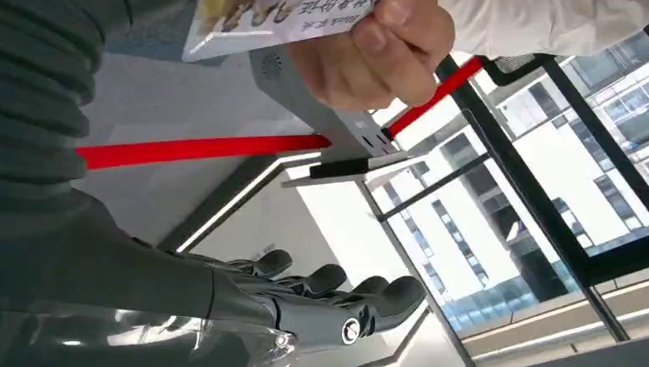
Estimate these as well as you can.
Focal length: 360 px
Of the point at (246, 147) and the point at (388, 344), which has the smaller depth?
the point at (246, 147)
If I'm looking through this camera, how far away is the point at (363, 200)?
3.85 m
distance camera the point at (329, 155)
1.20 m
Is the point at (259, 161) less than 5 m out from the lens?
yes
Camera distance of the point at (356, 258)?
3.29 m
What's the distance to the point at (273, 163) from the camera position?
3.45 m
